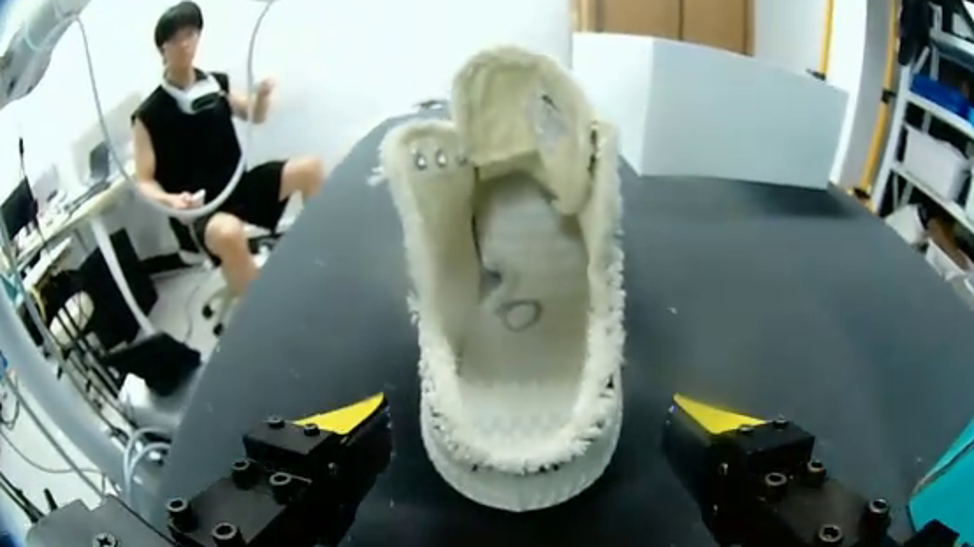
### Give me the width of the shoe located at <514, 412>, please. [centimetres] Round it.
8

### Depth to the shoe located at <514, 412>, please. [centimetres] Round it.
14

